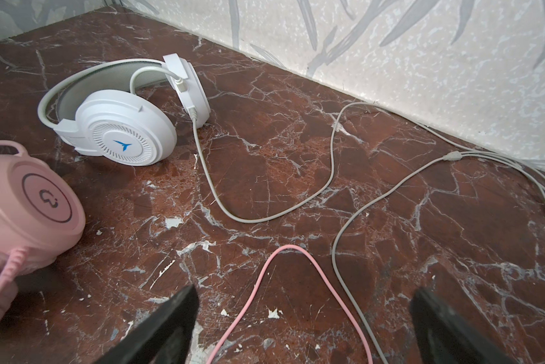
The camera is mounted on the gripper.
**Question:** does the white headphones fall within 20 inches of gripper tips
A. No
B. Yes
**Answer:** B

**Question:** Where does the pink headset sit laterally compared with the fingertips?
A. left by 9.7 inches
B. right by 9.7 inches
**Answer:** A

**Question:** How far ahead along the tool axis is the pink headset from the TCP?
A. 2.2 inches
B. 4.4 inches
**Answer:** B

